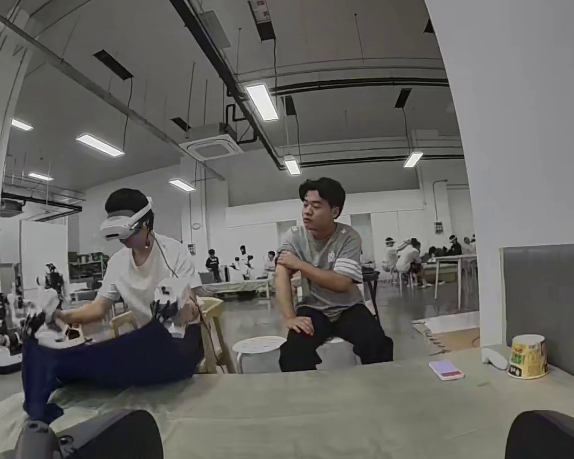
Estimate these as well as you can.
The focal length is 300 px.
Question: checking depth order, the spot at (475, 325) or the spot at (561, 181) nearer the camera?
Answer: the spot at (561, 181)

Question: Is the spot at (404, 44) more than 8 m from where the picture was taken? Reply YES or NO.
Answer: NO

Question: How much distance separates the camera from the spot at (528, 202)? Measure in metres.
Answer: 0.89 m

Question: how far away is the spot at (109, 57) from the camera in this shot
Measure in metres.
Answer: 5.01 m

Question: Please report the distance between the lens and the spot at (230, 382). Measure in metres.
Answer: 0.95 m

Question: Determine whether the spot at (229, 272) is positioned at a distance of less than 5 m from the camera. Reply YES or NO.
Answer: NO

